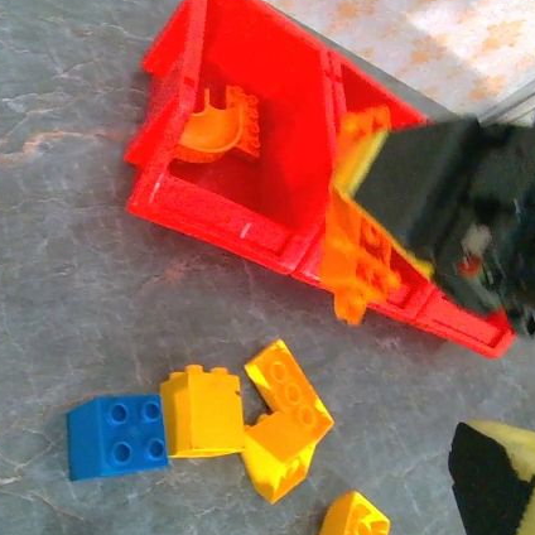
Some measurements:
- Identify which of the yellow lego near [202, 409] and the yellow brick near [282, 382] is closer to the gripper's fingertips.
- the yellow lego
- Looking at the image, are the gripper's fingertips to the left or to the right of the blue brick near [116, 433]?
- right
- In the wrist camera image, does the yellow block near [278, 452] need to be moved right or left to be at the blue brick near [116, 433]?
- left
